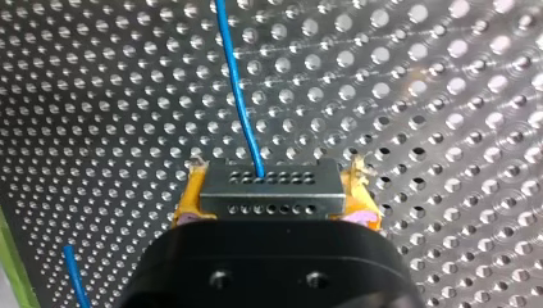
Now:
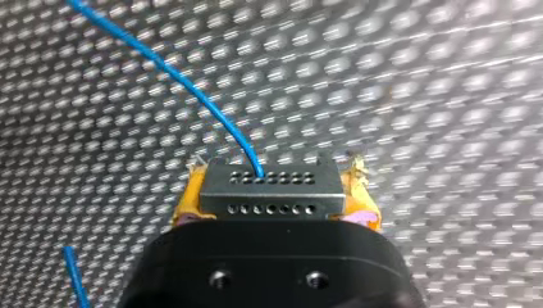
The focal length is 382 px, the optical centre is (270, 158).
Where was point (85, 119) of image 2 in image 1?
[170, 122]
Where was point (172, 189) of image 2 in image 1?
hidden
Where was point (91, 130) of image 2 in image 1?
[177, 133]
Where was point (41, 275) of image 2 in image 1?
[106, 277]
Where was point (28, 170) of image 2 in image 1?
[99, 170]
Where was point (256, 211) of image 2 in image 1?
moved
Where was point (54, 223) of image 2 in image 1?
[125, 227]
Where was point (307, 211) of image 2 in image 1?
moved
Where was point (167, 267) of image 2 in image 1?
on the gripper
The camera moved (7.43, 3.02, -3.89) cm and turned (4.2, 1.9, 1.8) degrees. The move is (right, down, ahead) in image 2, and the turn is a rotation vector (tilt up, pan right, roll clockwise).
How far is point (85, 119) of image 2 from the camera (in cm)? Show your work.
Match in image 1: (170, 122)
Lens distortion: small
Corrected for the turn = (170, 122) rotated by (-4.2, -1.9, -1.8) degrees = (156, 153)
Shift in x = 156 − 85 = 71 px
Pixels from centre = 156 − 270 = -114 px
Depth = (focal length × move right − pixels from centre × move ahead) / shift = (382 × 7.43 − (-114) × (-3.89)) / 71 = (2838.26 − 443.46) / 71 = 2394.8 / 71 = 33.7 cm
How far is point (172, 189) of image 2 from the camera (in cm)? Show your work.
Match in image 1: hidden, so can't triangulate
Depth by eye ≈ 33.1 cm
